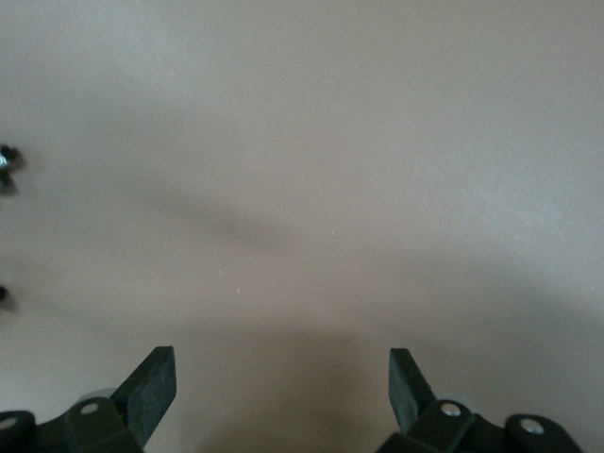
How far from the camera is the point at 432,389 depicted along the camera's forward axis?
375 mm

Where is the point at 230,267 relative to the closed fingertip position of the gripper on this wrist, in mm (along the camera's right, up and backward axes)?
(-62, 26, -191)

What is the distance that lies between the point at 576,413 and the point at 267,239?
0.364m

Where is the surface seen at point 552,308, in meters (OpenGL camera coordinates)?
(0.240, -0.075, -0.352)

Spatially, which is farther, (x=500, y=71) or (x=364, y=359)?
(x=364, y=359)

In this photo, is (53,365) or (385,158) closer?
(385,158)

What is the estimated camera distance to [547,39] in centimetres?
30.3

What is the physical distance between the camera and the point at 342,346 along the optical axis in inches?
14.51

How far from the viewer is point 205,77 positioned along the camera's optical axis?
0.320 m

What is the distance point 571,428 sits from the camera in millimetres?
378

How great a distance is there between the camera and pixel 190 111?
32.6 centimetres

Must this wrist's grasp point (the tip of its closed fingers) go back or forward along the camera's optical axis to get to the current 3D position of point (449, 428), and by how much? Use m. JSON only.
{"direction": "back", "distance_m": 0.069}

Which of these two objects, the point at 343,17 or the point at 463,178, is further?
the point at 463,178

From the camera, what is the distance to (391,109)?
0.319 meters

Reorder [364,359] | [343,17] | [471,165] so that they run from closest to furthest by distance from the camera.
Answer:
1. [343,17]
2. [471,165]
3. [364,359]

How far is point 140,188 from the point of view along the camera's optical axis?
34.3cm

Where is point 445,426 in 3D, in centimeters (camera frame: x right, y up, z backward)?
(3.8, -5.2, -9.7)

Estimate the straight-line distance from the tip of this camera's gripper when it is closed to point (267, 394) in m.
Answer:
0.246

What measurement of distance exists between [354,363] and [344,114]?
0.244 m

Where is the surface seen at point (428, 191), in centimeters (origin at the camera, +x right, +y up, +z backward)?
(11.3, 3.6, -33.2)

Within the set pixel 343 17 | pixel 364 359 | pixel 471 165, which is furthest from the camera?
pixel 364 359

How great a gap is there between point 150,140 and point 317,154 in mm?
153

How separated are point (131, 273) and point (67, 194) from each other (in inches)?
3.75

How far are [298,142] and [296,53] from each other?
7.4cm

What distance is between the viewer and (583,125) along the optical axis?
12.43 inches

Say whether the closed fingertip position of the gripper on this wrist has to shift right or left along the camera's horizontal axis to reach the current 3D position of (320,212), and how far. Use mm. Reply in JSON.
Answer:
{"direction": "right", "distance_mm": 25}

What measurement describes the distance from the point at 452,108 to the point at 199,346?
0.332 metres
